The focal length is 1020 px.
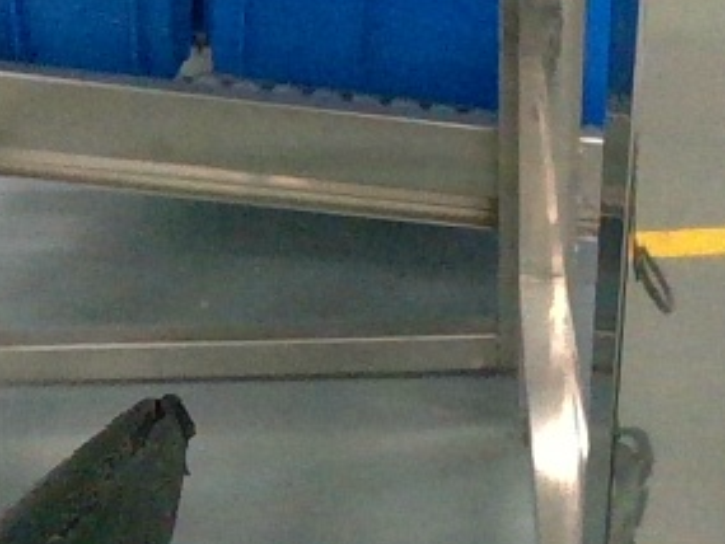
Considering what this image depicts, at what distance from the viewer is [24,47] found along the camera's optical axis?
918mm

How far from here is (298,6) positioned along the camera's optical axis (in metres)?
0.881

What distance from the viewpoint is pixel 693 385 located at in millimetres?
237

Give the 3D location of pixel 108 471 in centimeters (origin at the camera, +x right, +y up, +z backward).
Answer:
(-2.2, -1.7, -9.3)

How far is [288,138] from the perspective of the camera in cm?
89.6

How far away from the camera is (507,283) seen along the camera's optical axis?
85.4 cm

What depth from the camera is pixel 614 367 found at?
24.1 centimetres

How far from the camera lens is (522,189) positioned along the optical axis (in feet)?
2.533

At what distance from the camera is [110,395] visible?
103.3cm

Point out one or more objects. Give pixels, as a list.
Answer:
- steel rack (146, 130)
